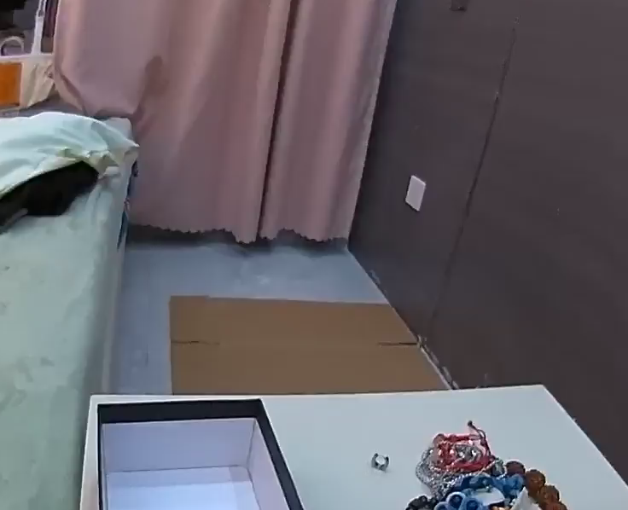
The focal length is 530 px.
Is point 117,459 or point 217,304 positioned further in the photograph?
point 217,304

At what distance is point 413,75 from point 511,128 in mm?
528

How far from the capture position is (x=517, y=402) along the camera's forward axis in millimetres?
458

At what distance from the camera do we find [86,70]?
132.7 centimetres

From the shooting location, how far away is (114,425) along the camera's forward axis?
282 millimetres

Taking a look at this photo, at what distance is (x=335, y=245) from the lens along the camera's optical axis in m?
1.98

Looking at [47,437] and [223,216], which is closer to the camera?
[47,437]

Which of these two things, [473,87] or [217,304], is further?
[217,304]

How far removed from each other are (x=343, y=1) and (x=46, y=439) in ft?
5.12

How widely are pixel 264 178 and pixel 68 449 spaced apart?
1394 millimetres

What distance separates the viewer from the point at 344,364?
1.25 metres

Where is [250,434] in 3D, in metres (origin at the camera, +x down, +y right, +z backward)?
(0.112, -0.040, -0.315)

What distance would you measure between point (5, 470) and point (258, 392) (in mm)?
834

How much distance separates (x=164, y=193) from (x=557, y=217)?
1162 mm

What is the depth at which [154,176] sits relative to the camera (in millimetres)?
1591

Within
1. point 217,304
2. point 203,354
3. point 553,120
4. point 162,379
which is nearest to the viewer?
point 553,120

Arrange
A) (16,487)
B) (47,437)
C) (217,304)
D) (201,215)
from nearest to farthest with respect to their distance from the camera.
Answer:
(16,487) → (47,437) → (217,304) → (201,215)

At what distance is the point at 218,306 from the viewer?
1.41 meters

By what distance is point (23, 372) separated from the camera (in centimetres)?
37.8

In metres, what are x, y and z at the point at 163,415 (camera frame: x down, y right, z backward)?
(0.093, -0.089, -0.291)

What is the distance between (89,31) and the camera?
128.9 cm

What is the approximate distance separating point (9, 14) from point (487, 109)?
8.330 feet

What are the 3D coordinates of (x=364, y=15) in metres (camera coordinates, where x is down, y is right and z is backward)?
(-0.771, 0.162, -1.549)
